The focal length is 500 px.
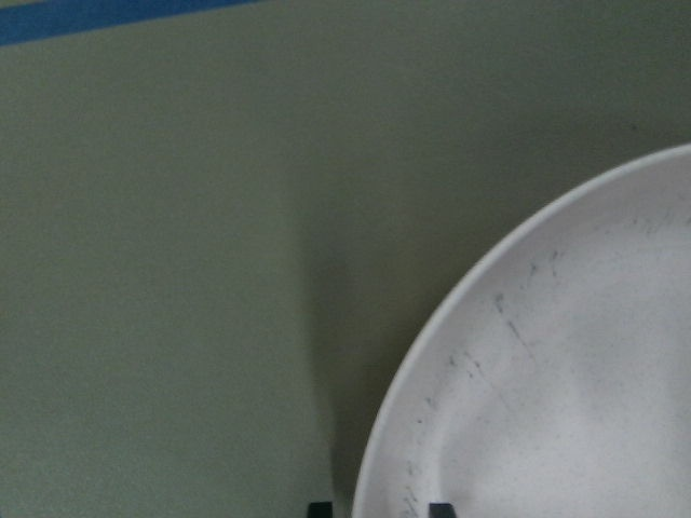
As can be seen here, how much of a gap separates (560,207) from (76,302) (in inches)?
5.63

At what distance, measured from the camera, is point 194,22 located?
5.68 inches

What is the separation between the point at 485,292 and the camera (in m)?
0.148

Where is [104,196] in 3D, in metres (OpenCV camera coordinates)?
(-0.070, -0.019, 0.146)

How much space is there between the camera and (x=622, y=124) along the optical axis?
163mm

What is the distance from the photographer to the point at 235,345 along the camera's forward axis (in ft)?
0.509

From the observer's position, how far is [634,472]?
0.549 feet

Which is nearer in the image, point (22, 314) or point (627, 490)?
point (22, 314)

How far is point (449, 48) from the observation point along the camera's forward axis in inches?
6.04

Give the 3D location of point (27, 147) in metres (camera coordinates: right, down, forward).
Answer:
(-0.091, -0.033, 0.142)

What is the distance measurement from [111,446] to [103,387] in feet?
0.061

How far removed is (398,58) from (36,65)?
0.104 m

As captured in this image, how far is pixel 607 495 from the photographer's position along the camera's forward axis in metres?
0.167

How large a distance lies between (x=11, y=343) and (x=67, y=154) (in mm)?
58

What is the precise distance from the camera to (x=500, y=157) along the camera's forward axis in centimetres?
15.9

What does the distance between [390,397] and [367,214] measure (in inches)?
2.18

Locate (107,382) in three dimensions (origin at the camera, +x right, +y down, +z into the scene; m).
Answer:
(-0.072, 0.036, 0.152)

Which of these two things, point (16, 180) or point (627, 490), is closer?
point (16, 180)

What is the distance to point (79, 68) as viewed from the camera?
14.2 centimetres

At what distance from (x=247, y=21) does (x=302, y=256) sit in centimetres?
7.1
